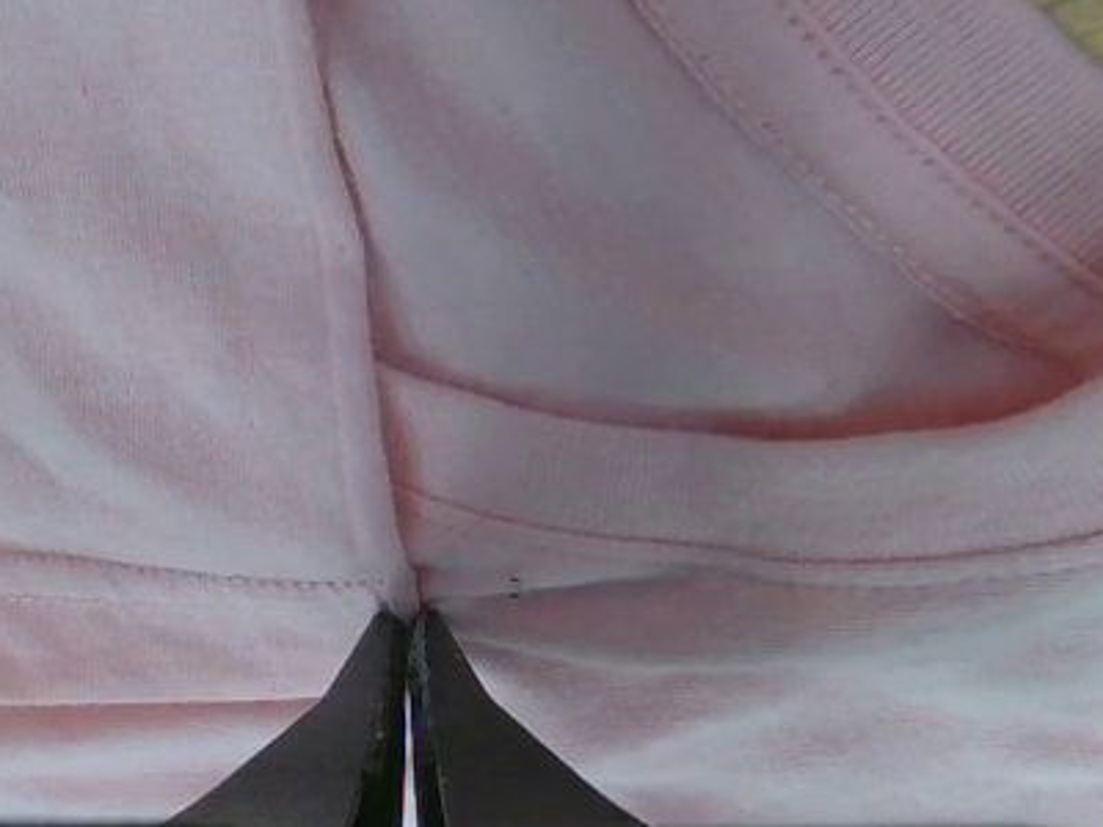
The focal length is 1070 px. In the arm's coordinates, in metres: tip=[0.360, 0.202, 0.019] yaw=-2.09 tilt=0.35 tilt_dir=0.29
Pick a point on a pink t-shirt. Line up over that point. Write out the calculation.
Pink t-shirt: at (114, 268)
Going straight down, the gripper lands at: (410, 645)
Error right in the picture: about -0.033 m
Error up in the picture: about 0.055 m
Picture right, in the arm's axes = (cos(yaw), sin(yaw)) = (cos(-2.09), sin(-2.09)) = (-0.496, -0.868)
Picture up, in the arm's axes = (-sin(yaw), cos(yaw)) = (0.868, -0.496)
Move = error right * picture right + error up * picture up = -0.033 * (-0.496, -0.868) + 0.055 * (0.868, -0.496) = (0.064, 0.001) m
Goal = tip + move = (0.360, 0.202) + (0.064, 0.001) = (0.424, 0.203) m
Distance to move = sqrt(0.064^2 + 0.001^2) = 0.064 m
Lined up to begin with (within 0.02 m)? 0.064 >= 0.02, so no
